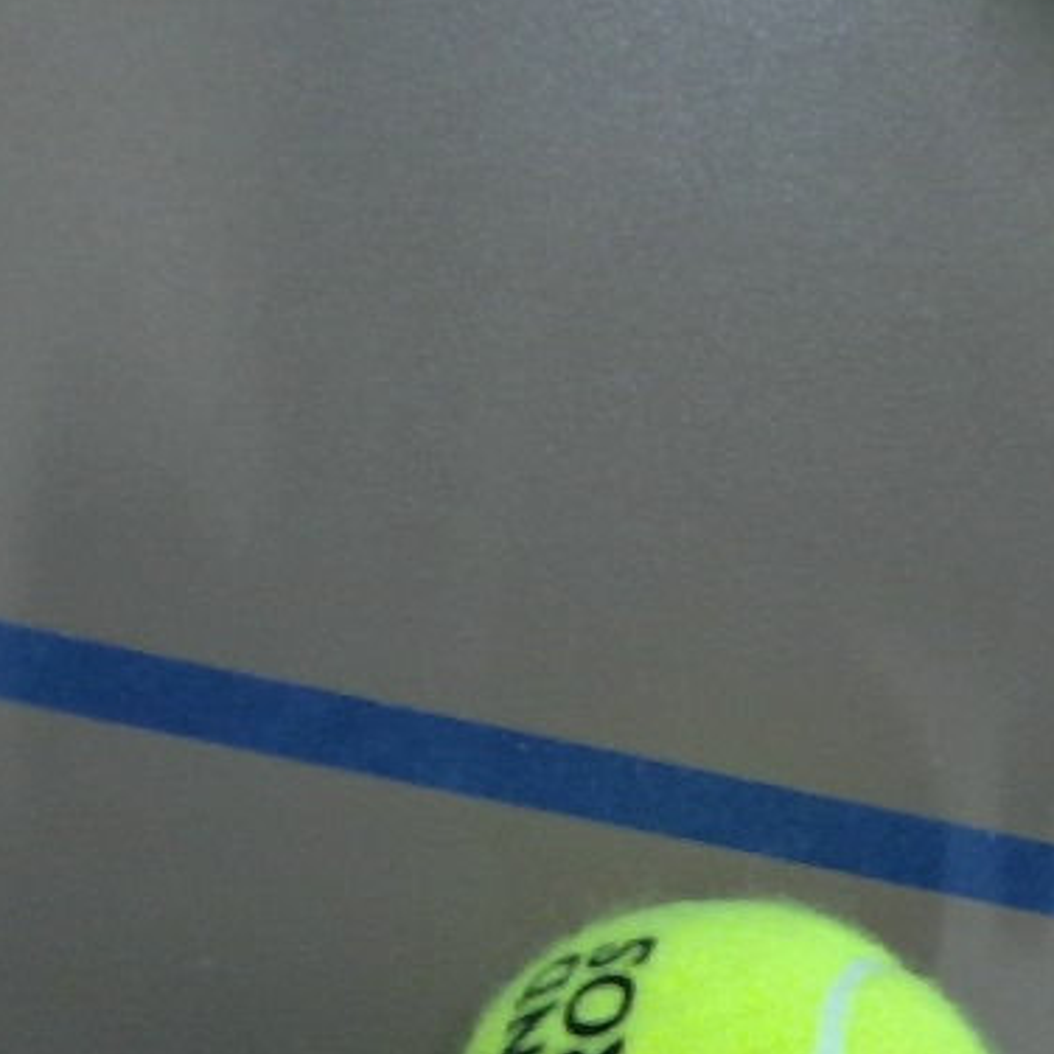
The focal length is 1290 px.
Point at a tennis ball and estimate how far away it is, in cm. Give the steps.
Position in the image: (705, 1032)
Edge pixels: (475, 1032), (974, 1032)
Size in the image = 974 - 475 = 499 px
True size ~ 5.4 cm
Distance = focal length * true size / size in the image = 1290 * 5.4 / 499 = 14.0 cm
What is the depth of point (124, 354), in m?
0.166
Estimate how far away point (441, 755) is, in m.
0.171
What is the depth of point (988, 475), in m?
0.176
